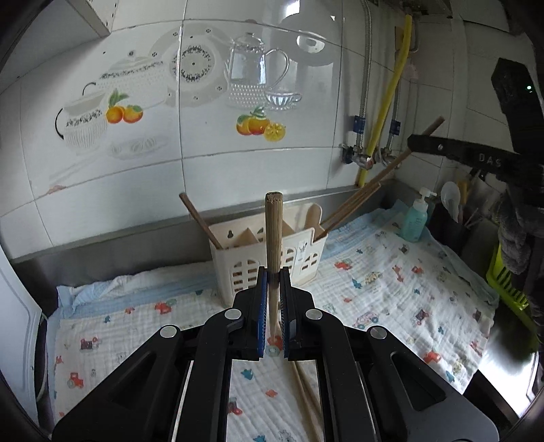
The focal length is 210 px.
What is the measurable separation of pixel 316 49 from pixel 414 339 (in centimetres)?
58.6

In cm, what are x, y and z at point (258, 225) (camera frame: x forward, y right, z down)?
(33.7, -2.5, 0.9)

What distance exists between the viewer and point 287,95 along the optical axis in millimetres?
346

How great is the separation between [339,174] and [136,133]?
46.2 centimetres

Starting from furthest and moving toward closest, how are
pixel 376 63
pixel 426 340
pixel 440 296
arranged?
pixel 376 63, pixel 440 296, pixel 426 340

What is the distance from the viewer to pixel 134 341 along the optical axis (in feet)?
0.80

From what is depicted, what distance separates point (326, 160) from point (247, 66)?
27.9cm

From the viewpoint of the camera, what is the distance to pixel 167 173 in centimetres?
32.0

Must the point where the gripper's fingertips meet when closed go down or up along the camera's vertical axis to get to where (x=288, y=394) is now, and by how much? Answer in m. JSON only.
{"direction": "down", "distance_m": 0.202}

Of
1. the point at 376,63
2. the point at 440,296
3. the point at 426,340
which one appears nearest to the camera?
the point at 426,340

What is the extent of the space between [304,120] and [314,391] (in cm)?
47.5

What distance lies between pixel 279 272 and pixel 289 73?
36.9 centimetres

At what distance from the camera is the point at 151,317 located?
290 mm

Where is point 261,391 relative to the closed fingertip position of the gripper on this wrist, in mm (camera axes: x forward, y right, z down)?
(83, -18, 198)

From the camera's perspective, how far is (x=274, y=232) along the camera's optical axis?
107mm

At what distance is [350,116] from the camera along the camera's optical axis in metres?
0.44

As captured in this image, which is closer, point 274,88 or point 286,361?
point 286,361

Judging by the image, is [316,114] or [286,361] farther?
[316,114]

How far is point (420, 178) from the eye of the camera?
551 mm

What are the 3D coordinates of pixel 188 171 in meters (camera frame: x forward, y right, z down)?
(0.338, -0.150, -0.084)

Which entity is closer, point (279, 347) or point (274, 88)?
point (279, 347)

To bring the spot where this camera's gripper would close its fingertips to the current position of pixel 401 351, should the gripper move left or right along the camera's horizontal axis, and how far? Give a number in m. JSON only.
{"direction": "right", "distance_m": 0.042}

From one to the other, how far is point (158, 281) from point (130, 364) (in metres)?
0.35

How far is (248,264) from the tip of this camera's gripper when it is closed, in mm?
161

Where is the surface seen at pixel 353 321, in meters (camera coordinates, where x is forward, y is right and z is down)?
(0.319, 0.138, 0.177)

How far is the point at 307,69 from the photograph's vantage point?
333 millimetres

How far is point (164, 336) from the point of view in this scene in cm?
5.8
